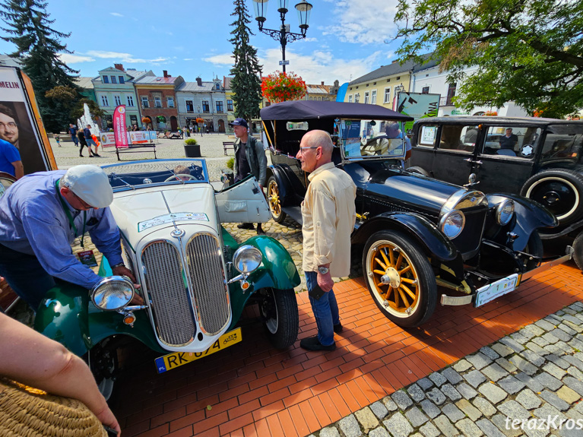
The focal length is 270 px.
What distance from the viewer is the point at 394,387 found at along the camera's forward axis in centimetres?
216

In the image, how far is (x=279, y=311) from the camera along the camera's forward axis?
7.66 feet

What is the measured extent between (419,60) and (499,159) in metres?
6.69

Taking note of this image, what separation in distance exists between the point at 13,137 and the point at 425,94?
11.2 metres

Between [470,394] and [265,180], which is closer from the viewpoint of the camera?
[470,394]

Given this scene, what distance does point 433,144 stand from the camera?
530 centimetres

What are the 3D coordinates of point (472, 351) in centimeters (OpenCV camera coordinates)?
(171, 125, 246)

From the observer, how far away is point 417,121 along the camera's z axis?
553cm

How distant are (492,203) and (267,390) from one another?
10.6 feet

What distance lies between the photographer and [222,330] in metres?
2.15

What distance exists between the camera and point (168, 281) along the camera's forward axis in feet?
6.62

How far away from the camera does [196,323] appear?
2064mm

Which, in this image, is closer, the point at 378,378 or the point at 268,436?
the point at 268,436

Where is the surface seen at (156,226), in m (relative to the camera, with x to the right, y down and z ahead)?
(-1.02, 0.06, 2.10)

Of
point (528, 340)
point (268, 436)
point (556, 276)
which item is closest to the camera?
point (268, 436)

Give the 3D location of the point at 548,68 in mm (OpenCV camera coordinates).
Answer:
(6598, -3841, 6605)

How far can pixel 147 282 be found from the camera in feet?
6.56

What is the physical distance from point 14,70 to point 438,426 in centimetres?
757

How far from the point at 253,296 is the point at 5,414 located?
6.28ft

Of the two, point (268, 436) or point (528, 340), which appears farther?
point (528, 340)

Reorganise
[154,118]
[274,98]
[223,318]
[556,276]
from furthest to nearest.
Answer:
[154,118] → [274,98] → [556,276] → [223,318]

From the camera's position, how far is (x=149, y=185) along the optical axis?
287 cm

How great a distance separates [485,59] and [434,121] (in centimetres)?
379
